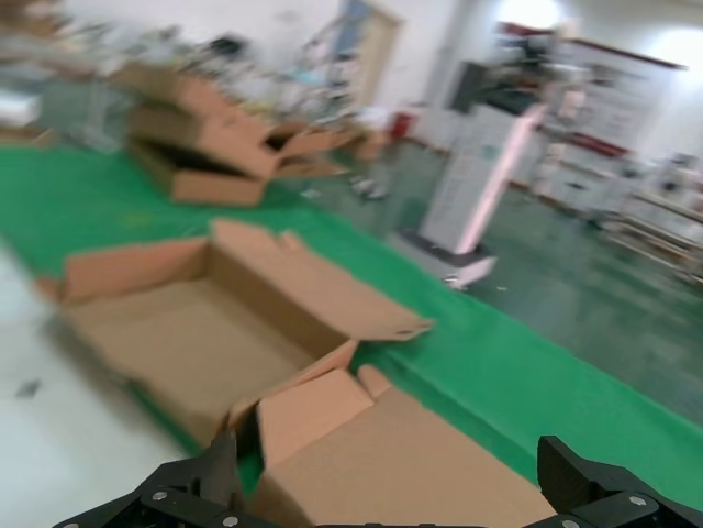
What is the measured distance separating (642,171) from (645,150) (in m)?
0.328

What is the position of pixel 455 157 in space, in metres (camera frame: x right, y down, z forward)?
(0.586, -0.628, 2.485)

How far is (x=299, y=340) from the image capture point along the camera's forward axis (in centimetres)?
50.5

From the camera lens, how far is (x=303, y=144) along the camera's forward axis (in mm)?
872

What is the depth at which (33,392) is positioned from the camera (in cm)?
34.4

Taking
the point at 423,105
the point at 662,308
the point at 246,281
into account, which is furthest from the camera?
the point at 423,105

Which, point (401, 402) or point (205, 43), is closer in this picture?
point (401, 402)

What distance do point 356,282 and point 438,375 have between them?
219 mm

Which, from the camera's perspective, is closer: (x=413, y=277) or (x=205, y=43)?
(x=413, y=277)

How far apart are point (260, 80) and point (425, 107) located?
122.37 inches

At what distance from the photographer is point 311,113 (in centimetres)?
572.7

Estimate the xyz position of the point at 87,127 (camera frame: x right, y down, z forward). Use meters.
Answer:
(-2.155, -1.128, 3.444)

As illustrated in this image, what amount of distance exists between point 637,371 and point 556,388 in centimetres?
268.1

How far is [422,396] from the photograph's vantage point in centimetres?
49.9

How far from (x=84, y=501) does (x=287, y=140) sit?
709 millimetres

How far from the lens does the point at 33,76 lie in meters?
4.146

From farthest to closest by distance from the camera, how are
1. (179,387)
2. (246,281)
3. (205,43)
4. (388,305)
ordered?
(205,43) > (388,305) > (246,281) > (179,387)

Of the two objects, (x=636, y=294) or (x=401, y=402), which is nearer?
(x=401, y=402)

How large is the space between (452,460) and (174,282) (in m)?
0.376

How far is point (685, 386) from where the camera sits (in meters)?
2.755

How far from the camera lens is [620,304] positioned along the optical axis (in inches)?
149.03

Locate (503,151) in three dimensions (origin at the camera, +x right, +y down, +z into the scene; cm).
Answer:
(82.1, -63.3, 235.3)

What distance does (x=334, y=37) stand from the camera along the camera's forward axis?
5565 millimetres
